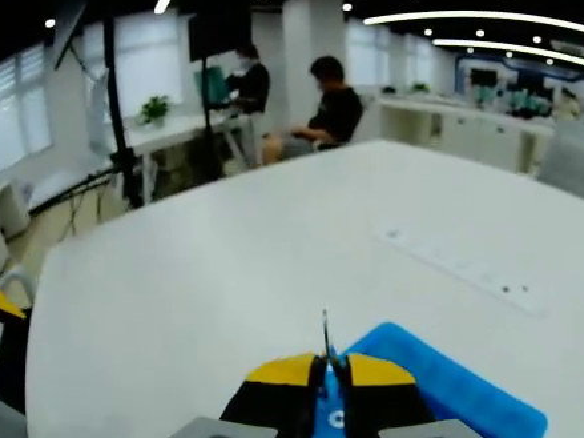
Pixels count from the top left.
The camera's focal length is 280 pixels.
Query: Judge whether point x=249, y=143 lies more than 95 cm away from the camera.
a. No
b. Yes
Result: b
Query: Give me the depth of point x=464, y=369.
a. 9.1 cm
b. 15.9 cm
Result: b
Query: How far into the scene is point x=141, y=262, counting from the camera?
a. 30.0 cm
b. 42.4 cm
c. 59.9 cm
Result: b
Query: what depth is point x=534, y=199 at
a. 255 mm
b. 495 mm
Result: b
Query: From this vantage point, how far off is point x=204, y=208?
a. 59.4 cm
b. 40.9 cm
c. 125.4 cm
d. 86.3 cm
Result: a
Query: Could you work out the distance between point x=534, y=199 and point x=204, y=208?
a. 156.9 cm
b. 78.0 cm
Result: b
